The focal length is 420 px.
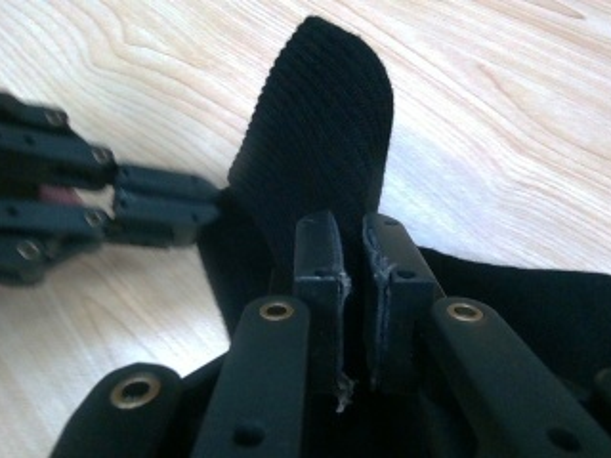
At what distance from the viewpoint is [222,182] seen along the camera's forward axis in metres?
0.22

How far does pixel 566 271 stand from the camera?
0.550 feet

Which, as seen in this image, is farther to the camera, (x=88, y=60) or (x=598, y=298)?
(x=88, y=60)

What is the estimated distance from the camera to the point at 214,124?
0.761ft

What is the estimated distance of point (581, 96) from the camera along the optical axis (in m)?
0.20

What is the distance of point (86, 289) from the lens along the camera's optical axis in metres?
0.20

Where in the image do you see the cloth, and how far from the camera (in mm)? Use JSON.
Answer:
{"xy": [321, 144], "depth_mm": 110}

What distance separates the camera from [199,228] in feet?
0.58

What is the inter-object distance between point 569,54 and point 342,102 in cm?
17.7

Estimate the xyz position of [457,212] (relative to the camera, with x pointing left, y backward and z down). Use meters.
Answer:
(-0.070, -0.191, -0.007)

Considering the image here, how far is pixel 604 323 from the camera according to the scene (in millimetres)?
155

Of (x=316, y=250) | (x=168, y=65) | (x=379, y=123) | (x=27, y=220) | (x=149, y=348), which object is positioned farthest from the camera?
(x=168, y=65)

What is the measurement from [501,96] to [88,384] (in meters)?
0.24

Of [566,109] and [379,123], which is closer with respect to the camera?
[379,123]

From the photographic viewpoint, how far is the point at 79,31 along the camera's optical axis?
27.9 cm

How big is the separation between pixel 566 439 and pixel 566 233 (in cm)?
15.9

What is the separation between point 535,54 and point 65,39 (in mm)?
292

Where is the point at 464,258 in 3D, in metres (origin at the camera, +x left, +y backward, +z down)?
(-0.070, -0.183, 0.013)
